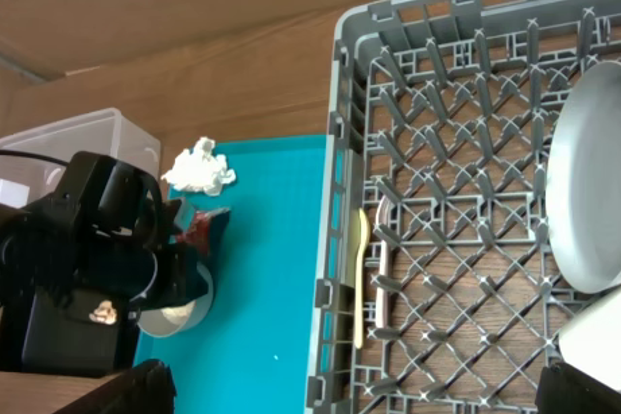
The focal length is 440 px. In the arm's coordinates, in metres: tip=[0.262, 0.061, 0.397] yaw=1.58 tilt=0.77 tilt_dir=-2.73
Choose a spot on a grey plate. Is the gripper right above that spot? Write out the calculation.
Grey plate: at (610, 170)
Going straight down, the gripper lands at: (489, 352)
Offset right in the picture ≈ 0.114 m
Offset up in the picture ≈ 0.149 m
Picture right, in the arm's axes = (cos(yaw), sin(yaw)) = (cos(1.58), sin(1.58)) = (-0.009, 1.000)
Picture up, in the arm's axes = (-sin(yaw), cos(yaw)) = (-1.000, -0.009)
Move = offset right · picture right + offset up · picture up = 0.114 · (-0.009, 1.000) + 0.149 · (-1.000, -0.009) = (-0.150, 0.113) m
Goal = tip + move = (0.262, 0.061) + (-0.150, 0.113) = (0.112, 0.174) m
Distance to move = √((-0.150)² + 0.113²) = 0.188 m
Lined up (within 0.02 m)? 0.188 ≥ 0.02, so no
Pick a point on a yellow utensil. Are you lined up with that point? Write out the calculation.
Yellow utensil: at (363, 225)
Going straight down, the gripper lands at: (489, 352)
Offset right in the picture ≈ -0.130 m
Offset up in the picture ≈ 0.140 m
Picture right, in the arm's axes = (cos(yaw), sin(yaw)) = (cos(1.58), sin(1.58)) = (-0.009, 1.000)
Picture up, in the arm's axes = (-sin(yaw), cos(yaw)) = (-1.000, -0.009)
Move = offset right · picture right + offset up · picture up = -0.130 · (-0.009, 1.000) + 0.140 · (-1.000, -0.009) = (-0.139, -0.131) m
Goal = tip + move = (0.262, 0.061) + (-0.139, -0.131) = (0.123, -0.070) m
Distance to move = √((-0.139)² + (-0.131)²) = 0.191 m
Lined up (within 0.02 m)? 0.191 ≥ 0.02, so no
